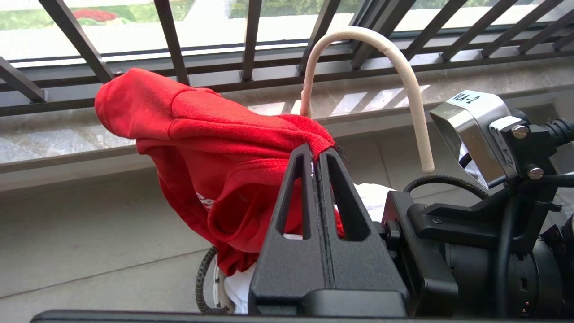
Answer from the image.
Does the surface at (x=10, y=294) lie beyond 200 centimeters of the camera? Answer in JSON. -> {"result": false}
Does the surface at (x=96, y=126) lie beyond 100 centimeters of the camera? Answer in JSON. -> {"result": false}
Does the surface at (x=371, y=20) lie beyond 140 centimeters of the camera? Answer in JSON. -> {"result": false}
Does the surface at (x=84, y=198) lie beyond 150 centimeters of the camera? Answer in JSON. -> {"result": false}
